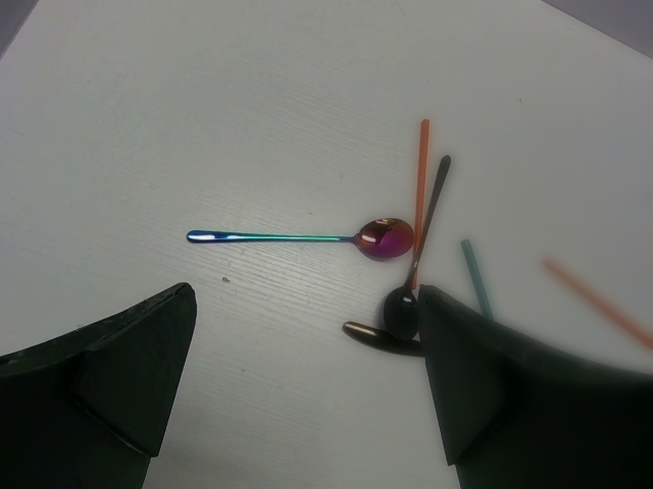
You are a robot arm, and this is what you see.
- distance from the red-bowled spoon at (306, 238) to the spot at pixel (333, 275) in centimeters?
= 4.4
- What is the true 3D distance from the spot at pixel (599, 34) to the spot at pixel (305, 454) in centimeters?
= 65.2
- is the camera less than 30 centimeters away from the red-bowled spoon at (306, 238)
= No.
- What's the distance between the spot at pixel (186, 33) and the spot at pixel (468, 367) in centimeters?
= 42.3
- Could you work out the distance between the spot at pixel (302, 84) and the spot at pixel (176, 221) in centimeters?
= 19.4
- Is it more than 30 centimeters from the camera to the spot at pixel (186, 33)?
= Yes.
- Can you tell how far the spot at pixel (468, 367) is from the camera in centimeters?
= 9.7
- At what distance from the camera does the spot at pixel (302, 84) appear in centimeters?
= 41.7
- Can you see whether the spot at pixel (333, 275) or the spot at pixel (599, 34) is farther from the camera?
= spot at pixel (599, 34)
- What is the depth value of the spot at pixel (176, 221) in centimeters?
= 35.7
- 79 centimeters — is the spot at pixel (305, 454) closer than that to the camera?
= Yes.
